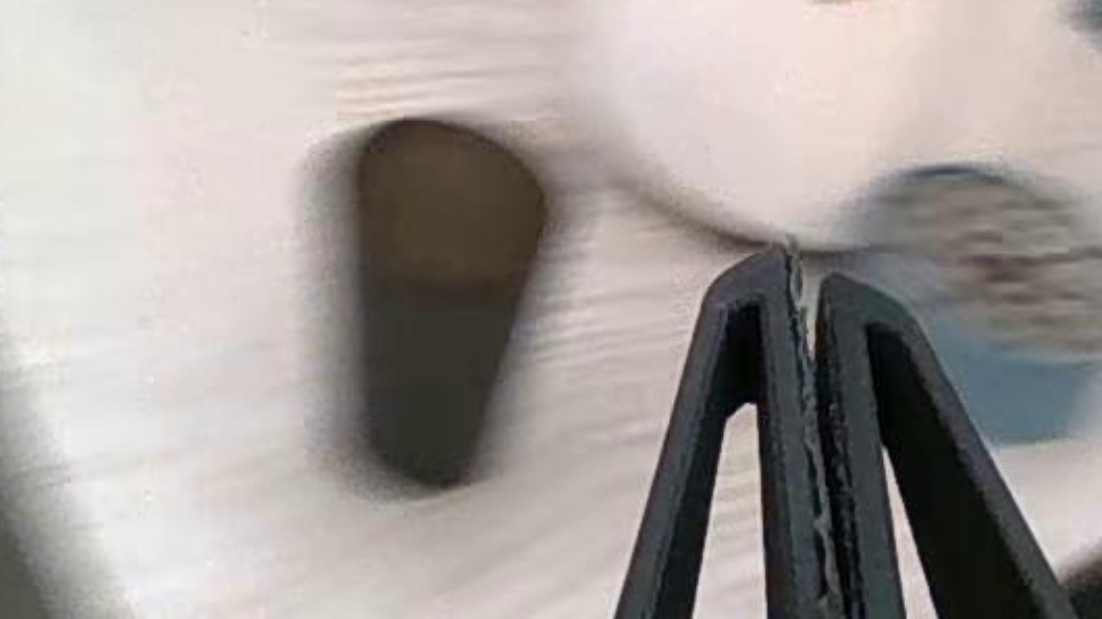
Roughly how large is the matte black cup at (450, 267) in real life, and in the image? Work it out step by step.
True size ~ 12.4 cm
Opposite edges: (450, 123), (450, 485)
Size in the image = 485 - 123 = 362 px
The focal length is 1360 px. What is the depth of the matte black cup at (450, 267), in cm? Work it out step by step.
Distance from the camera = focal length * true size / size in the image = 1360 * 12.4 / 362 = 46.6 cm
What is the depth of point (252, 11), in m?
0.668
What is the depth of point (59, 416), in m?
0.469
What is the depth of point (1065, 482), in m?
0.559
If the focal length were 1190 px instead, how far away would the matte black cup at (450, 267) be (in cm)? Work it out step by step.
Distance from the camera = focal length * true size / size in the image = 1190 * 12.4 / 362 = 40.8 cm
